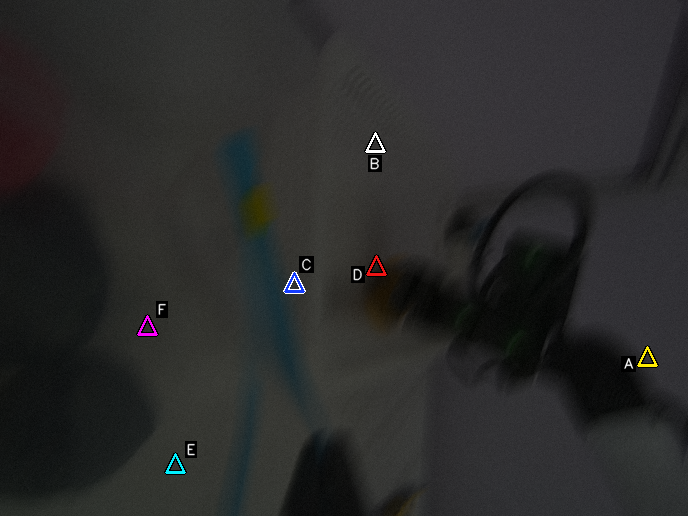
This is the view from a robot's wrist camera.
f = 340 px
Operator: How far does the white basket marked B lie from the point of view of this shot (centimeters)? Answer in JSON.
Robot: {"value_cm": 42.1}
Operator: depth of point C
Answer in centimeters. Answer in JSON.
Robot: {"value_cm": 26.5}
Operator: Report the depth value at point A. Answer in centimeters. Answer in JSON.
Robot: {"value_cm": 62.2}
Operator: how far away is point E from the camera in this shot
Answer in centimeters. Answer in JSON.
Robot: {"value_cm": 25.1}
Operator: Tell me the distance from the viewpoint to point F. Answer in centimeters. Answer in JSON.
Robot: {"value_cm": 23.6}
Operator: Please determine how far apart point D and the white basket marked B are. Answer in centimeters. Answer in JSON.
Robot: {"value_cm": 17.9}
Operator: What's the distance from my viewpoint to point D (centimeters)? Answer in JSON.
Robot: {"value_cm": 52.7}
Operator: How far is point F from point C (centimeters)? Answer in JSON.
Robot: {"value_cm": 10.9}
